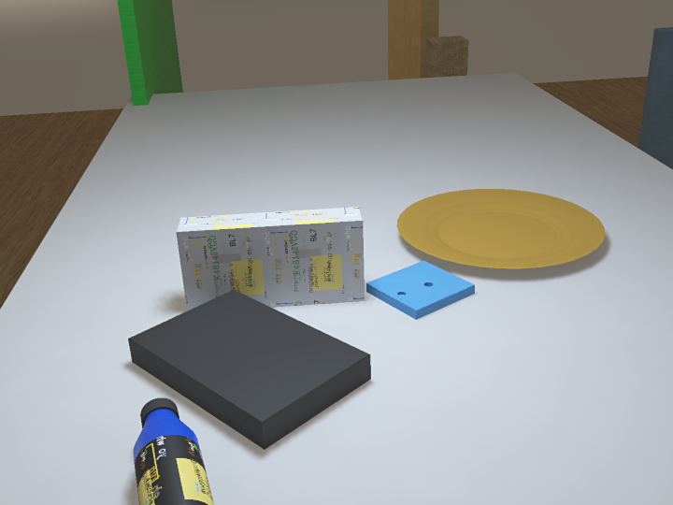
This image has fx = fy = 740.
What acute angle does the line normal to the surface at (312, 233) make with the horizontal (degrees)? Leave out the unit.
0
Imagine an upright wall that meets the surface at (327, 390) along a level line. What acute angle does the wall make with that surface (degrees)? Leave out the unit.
0
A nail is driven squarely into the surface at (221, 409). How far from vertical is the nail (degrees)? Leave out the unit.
90
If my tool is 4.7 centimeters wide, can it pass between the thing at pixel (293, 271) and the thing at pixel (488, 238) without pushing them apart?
yes
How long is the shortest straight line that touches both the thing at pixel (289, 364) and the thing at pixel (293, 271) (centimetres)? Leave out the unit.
0.4
